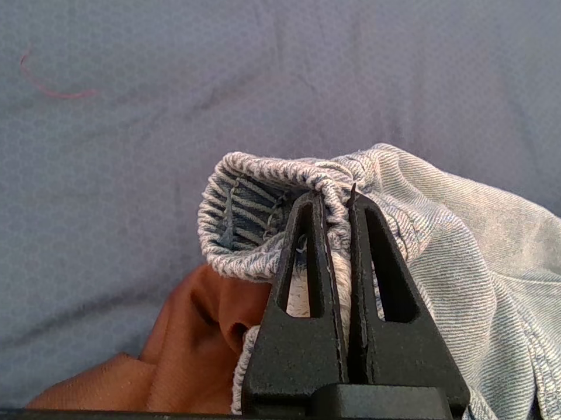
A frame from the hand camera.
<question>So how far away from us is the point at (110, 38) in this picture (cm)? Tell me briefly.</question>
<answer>The z-distance from the camera to the point at (110, 38) is 22.2 cm.</answer>
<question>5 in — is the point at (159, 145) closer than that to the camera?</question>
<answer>No.</answer>
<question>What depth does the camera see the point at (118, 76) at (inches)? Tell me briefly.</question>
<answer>Along the camera's viewing axis, the point at (118, 76) is 8.5 in out.</answer>
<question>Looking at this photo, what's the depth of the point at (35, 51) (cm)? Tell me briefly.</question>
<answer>From the viewpoint of this photo, the point at (35, 51) is 21.5 cm away.</answer>
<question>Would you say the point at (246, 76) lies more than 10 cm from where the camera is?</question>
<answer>Yes.</answer>
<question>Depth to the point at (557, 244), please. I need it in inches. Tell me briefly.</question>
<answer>The camera is separated from the point at (557, 244) by 8.3 in.</answer>
